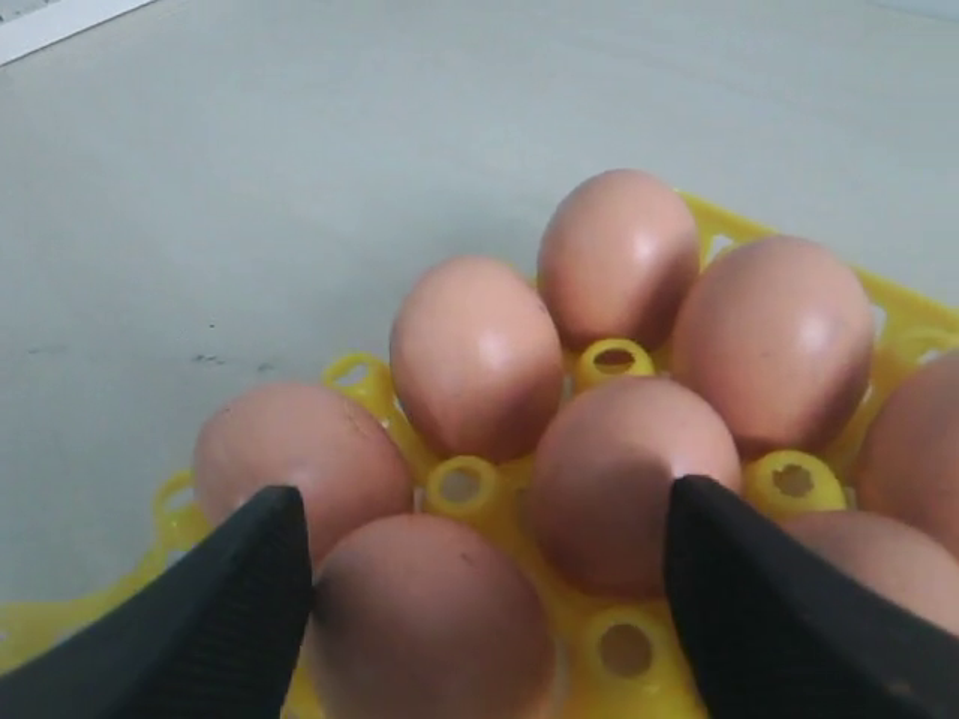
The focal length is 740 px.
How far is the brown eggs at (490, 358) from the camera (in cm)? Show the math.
Real span ≈ 4.1 cm
Edge pixels: (390, 358), (561, 358)
Apparent span = 561 - 390 = 171 px
Depth = focal length × real span / apparent span = 740 × 4.1 / 171 = 17.7 cm
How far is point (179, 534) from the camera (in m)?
0.163
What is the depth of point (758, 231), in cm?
21.6
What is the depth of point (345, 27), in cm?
47.2
